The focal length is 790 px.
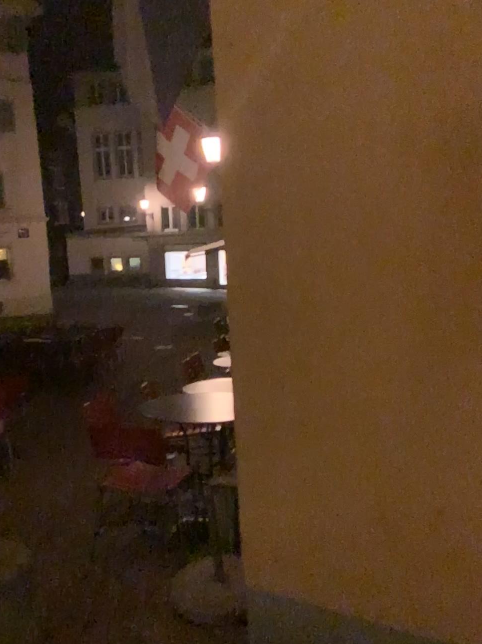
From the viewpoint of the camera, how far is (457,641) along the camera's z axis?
242 cm

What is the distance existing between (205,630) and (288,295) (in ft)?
5.20

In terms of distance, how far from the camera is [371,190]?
237cm

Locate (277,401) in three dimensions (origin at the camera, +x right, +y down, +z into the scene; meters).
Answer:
(0.12, 0.26, 2.65)

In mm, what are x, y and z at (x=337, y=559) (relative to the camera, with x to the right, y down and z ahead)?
(319, 785, 2621)

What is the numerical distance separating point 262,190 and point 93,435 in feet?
6.13

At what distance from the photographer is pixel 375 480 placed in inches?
98.5

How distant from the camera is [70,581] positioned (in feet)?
13.0

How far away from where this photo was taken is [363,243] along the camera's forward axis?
240 centimetres

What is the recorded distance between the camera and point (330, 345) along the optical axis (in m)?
2.52

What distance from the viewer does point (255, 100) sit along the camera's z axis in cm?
254

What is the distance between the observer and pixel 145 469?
3.94 metres

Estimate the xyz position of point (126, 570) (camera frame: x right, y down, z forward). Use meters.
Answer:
(-0.60, 1.31, 4.12)

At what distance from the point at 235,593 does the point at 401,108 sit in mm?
2100

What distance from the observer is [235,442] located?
282 cm
